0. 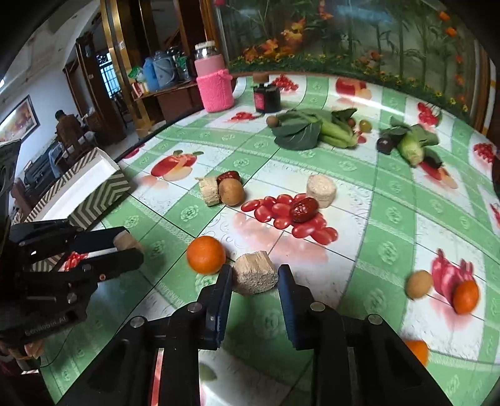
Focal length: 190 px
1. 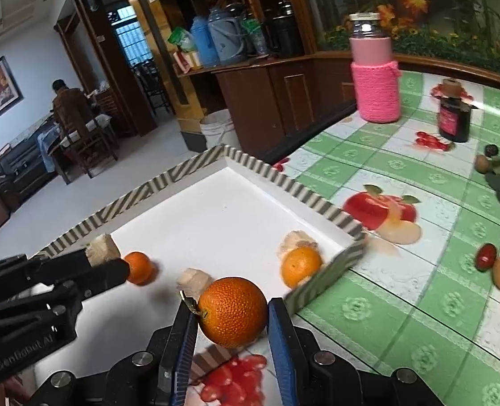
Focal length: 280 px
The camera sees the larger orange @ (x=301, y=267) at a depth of 7.5in.
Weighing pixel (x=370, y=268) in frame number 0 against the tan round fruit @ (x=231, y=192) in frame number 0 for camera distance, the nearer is pixel (x=370, y=268) in frame number 0.
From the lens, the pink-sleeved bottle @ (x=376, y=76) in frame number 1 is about 14.5in away.
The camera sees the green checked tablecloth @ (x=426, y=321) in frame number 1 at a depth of 6.3in.
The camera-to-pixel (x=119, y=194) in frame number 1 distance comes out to 87.7in.
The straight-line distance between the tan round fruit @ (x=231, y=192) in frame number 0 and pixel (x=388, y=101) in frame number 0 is 16.8in.
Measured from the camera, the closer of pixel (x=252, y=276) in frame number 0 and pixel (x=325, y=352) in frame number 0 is pixel (x=325, y=352) in frame number 0.
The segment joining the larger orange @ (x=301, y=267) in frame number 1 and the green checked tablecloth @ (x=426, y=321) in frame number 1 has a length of 4.2in.
